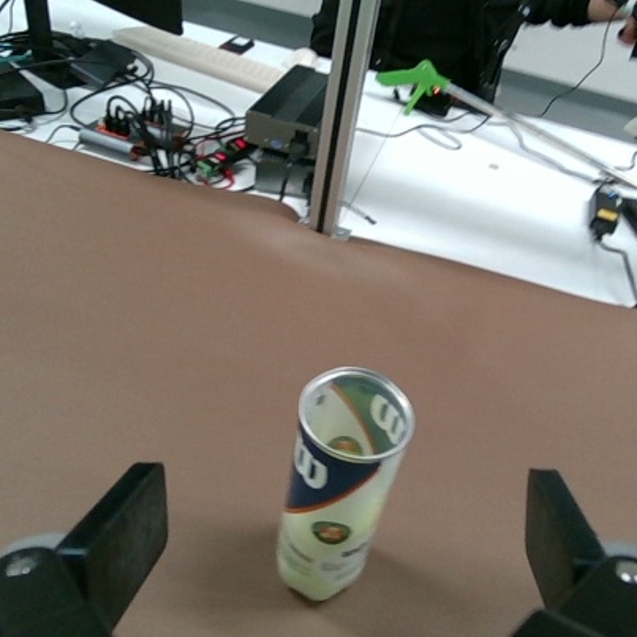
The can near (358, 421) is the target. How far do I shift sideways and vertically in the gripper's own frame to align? Left: 1.0 cm / down: 7.1 cm.
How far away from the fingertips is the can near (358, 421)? 28.5 cm.
